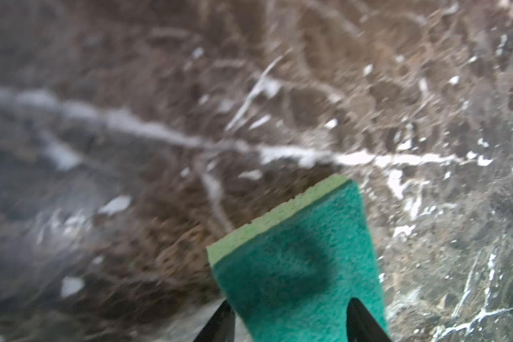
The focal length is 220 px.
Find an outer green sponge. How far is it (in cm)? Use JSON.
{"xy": [296, 262], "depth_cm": 9.1}
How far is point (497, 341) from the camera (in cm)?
30.9
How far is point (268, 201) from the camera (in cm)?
10.2
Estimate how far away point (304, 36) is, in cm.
9.1
